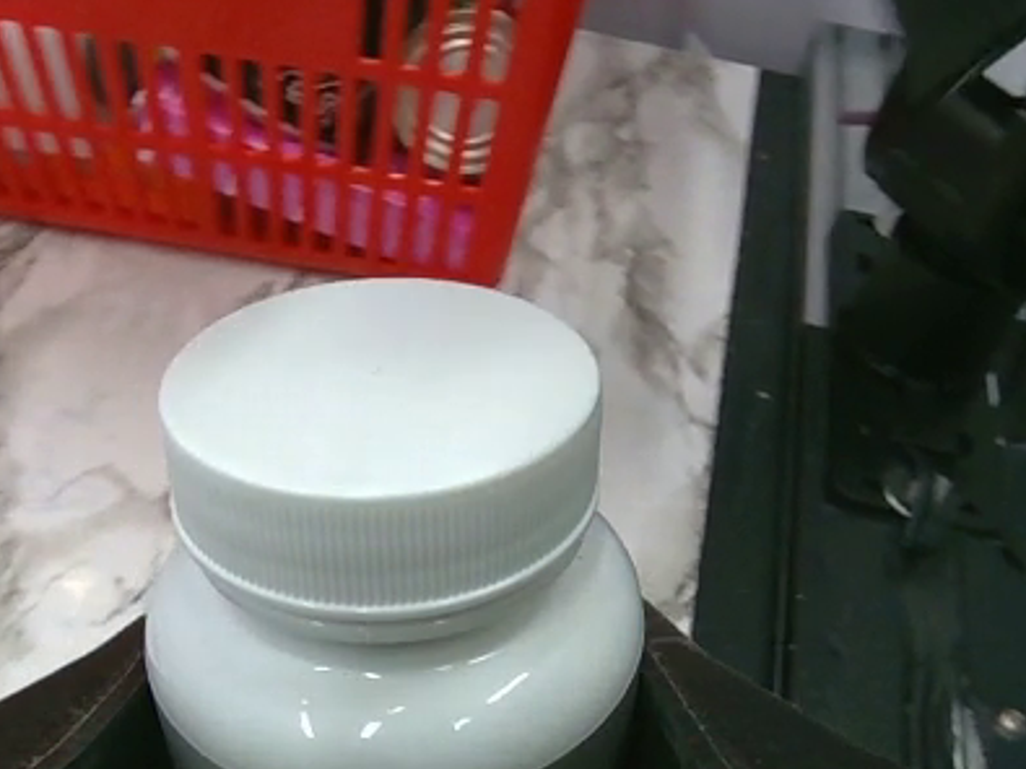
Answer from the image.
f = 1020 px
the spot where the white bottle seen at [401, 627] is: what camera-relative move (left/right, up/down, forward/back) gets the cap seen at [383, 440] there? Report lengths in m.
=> right: 0.001, down: 0.015, forward: 0.001
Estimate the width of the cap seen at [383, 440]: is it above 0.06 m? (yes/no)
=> no
